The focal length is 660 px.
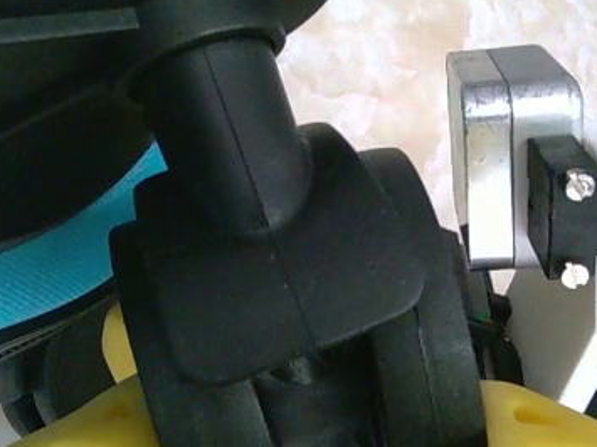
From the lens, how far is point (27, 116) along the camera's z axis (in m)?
0.077

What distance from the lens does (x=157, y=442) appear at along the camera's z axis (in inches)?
2.98

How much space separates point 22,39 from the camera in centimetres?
6.3

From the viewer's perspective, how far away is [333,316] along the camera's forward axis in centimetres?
7.1

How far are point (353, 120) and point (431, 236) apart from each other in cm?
25.8

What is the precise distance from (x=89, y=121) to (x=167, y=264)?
0.080ft

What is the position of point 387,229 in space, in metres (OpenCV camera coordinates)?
(0.010, 0.001, 0.074)

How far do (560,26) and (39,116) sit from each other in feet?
1.414

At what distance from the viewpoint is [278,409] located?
80 mm

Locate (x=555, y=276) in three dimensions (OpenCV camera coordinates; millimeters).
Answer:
(50, 10, 126)

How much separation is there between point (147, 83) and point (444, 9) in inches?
13.56

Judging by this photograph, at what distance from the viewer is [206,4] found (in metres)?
0.068

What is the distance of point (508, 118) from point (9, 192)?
0.291 ft

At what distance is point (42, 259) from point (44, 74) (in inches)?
2.34

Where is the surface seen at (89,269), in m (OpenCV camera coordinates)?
(-0.039, 0.009, 0.127)

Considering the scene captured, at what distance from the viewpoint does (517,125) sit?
0.126 meters

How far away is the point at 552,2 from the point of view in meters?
0.435

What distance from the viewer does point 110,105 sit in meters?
0.082

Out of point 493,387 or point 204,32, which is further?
point 493,387
